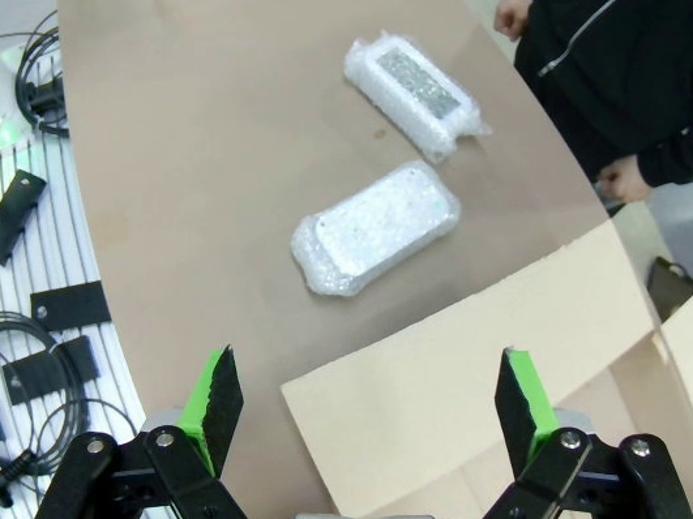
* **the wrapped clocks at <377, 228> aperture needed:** 0.080 m
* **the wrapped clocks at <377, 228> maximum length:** 0.173 m
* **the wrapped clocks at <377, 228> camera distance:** 0.458 m
